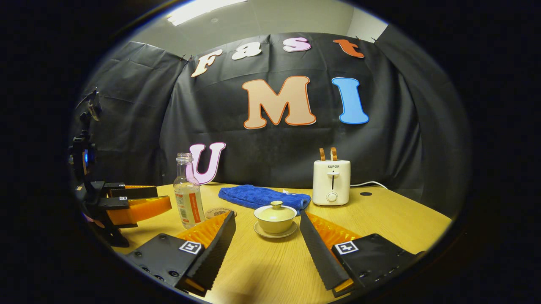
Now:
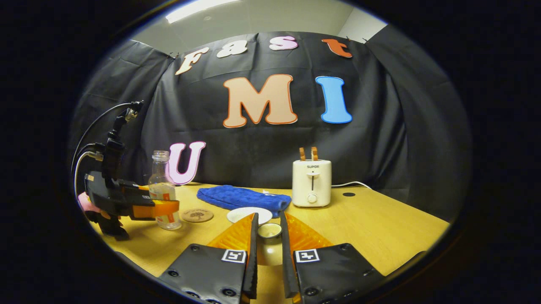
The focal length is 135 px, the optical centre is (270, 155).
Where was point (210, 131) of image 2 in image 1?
[230, 132]
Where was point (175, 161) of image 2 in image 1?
[195, 161]
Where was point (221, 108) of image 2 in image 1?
[241, 110]
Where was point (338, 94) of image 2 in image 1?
[354, 95]
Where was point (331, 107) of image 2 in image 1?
[348, 108]
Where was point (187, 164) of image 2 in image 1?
[208, 165]
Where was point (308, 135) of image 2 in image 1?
[327, 136]
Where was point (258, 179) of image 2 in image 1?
[278, 179]
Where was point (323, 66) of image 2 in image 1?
[338, 67]
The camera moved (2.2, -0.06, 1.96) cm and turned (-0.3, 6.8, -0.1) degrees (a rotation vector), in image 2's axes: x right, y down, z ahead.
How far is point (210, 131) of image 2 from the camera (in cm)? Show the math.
In image 1: (230, 132)
Lens distortion: too large to triangulate
Depth by eye ≈ 74.9 cm
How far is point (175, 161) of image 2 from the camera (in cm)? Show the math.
In image 1: (195, 161)
Lens distortion: too large to triangulate
Depth by eye ≈ 76.2 cm
